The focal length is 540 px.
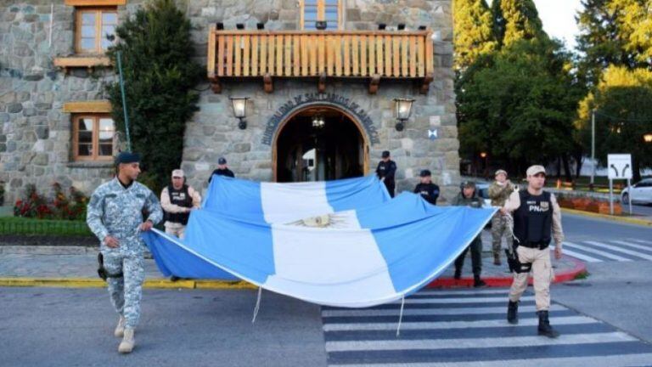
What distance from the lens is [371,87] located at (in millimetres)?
14109

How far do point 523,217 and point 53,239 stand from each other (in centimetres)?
1030

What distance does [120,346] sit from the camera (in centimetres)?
557

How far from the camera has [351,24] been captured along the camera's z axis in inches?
574

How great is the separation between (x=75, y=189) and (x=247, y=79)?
236 inches

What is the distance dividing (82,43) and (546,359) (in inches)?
589

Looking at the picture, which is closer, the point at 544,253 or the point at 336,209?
the point at 544,253

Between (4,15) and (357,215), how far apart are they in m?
12.7

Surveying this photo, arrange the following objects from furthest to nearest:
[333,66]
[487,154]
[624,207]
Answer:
[487,154]
[624,207]
[333,66]

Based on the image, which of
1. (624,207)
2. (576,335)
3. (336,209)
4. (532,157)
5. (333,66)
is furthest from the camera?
(532,157)

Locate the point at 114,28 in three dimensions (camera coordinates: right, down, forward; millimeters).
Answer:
(-6096, -4459, 15508)

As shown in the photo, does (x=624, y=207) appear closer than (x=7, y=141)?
No

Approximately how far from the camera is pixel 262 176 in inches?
568

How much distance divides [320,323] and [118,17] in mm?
12297

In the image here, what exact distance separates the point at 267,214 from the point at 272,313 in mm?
3394

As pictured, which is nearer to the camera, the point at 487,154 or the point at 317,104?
the point at 317,104

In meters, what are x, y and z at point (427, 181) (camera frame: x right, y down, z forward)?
(2.03, -0.04, 10.76)

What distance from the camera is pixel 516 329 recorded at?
21.7ft

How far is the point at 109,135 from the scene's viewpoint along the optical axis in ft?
52.0

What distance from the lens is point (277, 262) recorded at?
7.06 metres

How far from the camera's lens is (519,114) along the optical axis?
50.5 m

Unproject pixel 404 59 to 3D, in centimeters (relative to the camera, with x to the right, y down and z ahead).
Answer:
(201, -316, 1380)

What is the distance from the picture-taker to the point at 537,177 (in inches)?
259
